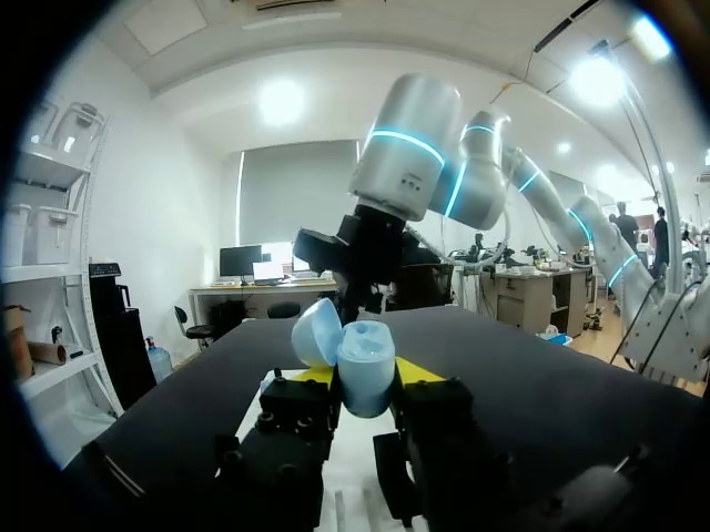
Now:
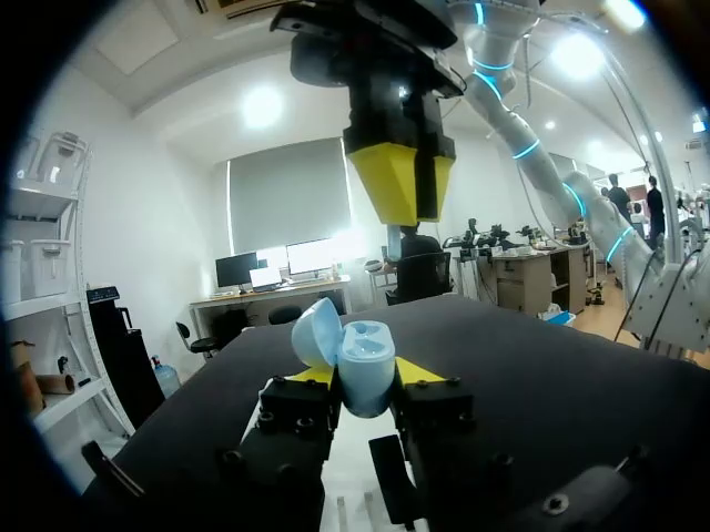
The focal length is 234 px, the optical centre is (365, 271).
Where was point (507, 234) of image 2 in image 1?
[512, 252]
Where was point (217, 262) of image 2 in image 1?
[222, 251]
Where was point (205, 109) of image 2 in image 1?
[225, 97]
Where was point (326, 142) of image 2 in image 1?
[343, 143]
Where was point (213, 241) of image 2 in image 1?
[220, 229]
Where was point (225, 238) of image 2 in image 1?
[232, 229]
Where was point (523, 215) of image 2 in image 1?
[530, 234]
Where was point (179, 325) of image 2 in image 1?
[177, 309]
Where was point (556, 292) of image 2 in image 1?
[555, 313]
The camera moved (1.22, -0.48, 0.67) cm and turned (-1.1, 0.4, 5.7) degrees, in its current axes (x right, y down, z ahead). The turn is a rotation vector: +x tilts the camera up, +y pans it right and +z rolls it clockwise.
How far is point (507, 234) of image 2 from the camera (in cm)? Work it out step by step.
Match in image 1: (512, 252)
Lens distortion: too large to triangulate
Estimated depth ≈ 182.0 cm
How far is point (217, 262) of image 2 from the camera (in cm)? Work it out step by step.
Match in image 1: (222, 251)
Lens distortion: too large to triangulate
Estimated depth ≈ 230.6 cm
